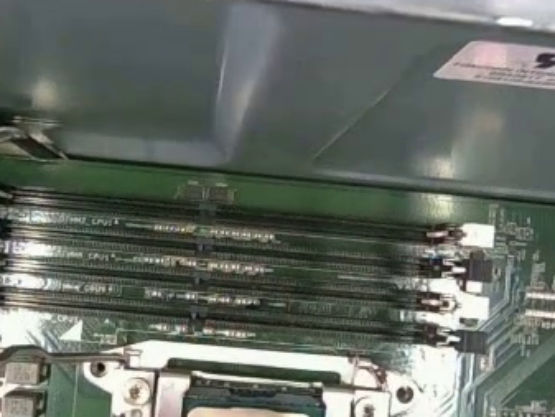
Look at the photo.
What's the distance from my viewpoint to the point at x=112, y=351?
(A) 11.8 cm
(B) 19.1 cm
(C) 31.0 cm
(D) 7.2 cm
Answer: B
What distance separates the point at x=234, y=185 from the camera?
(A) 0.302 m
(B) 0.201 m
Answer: B
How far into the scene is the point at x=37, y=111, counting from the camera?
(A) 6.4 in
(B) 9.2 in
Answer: A
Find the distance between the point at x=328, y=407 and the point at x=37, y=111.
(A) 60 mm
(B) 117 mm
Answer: B
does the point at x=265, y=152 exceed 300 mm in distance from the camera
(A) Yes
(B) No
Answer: B
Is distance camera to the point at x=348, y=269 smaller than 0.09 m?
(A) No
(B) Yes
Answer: A
